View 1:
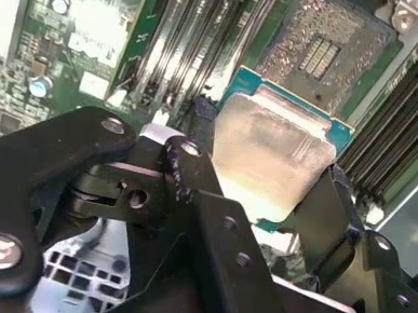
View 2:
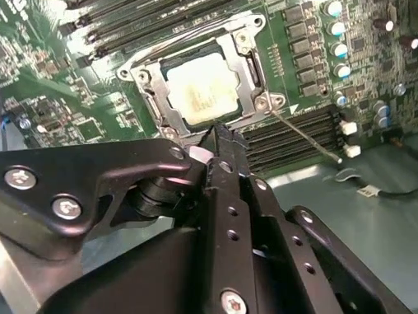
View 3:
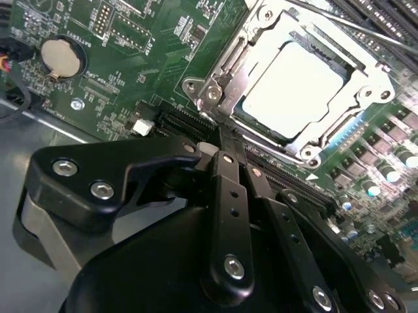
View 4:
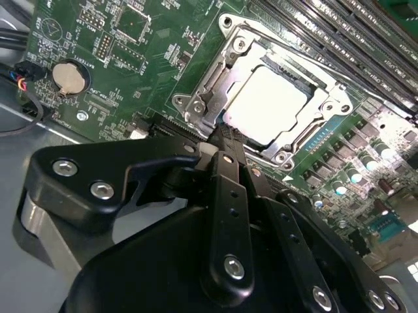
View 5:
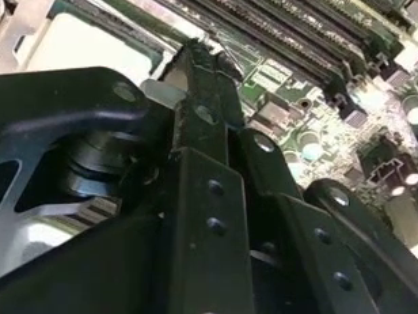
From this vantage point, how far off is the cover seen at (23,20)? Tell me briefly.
Roughly 17.8 cm.
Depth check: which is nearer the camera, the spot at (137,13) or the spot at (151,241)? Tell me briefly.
The spot at (151,241).
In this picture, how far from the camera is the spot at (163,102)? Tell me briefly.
It's roughly 12.4 cm from the lens.
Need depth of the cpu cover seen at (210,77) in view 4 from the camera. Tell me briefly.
I'd say 15.7 cm.
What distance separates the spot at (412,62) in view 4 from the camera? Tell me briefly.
Roughly 14.9 cm from the viewpoint.
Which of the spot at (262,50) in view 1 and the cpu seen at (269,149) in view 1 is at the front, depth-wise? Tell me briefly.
The cpu seen at (269,149) in view 1, it seems.
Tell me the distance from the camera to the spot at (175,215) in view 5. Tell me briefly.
Approximately 8.2 cm.
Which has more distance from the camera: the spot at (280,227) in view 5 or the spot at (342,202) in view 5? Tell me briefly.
My answer is the spot at (342,202) in view 5.
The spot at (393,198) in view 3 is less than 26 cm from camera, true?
Yep
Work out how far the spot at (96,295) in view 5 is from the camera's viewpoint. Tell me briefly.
7.0 cm or so.
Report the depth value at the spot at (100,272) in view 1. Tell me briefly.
About 30.9 cm.
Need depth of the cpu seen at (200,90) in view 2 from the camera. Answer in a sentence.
The cpu seen at (200,90) in view 2 sits about 22.1 cm away.
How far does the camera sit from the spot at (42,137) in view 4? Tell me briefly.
17.2 cm, roughly.
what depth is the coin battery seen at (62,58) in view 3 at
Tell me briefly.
13.5 cm, roughly.
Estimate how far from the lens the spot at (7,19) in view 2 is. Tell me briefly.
20.2 cm from the camera.
